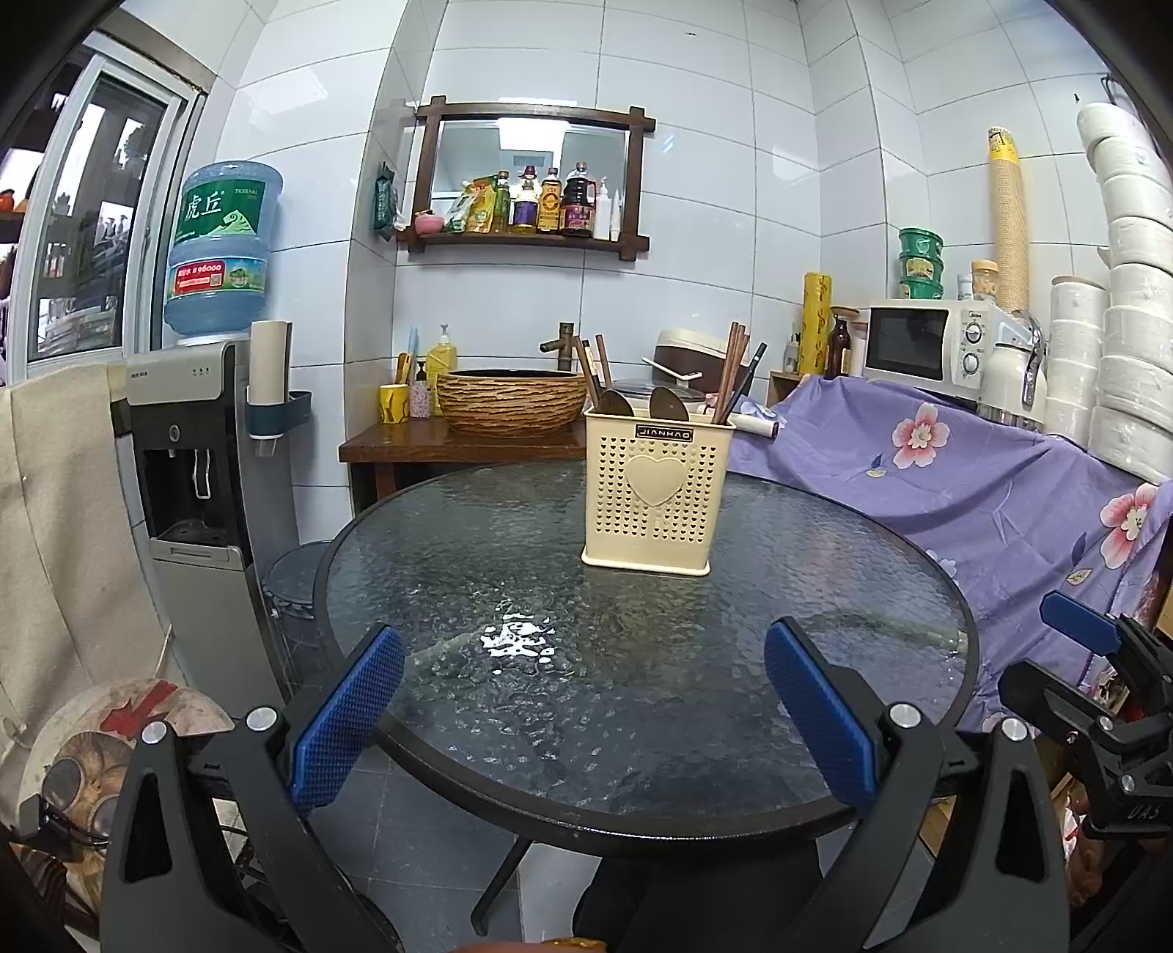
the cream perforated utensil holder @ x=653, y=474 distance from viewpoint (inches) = 16.5
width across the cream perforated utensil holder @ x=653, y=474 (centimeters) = 13.0
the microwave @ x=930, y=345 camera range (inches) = 32.9
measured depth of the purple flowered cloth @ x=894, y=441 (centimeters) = 87.4
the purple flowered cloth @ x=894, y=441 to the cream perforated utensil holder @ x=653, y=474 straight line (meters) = 0.810
